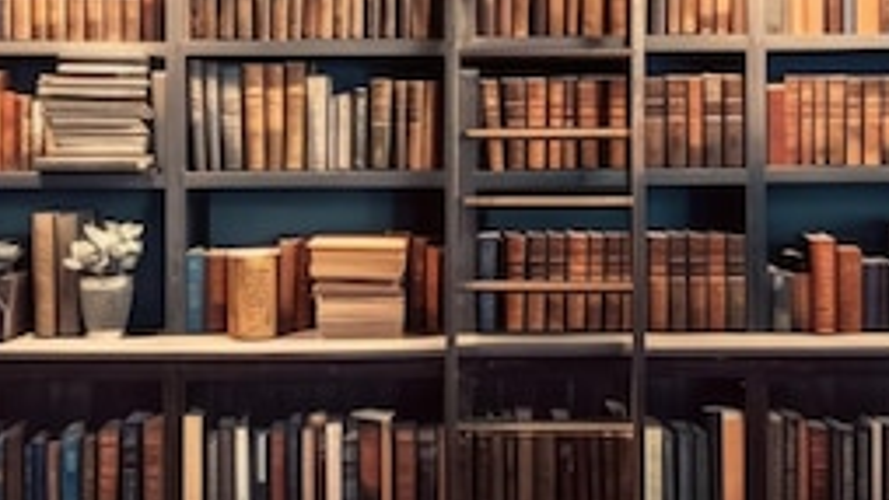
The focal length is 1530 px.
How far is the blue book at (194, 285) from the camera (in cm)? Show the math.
Edge pixels: (195, 247), (195, 333)
Physical span ≈ 24.1 cm
Span in the image = 333 − 247 = 86 px
Depth = focal length × physical span ÷ span in the image = 1530 × 24.1 ÷ 86 = 428.8 cm
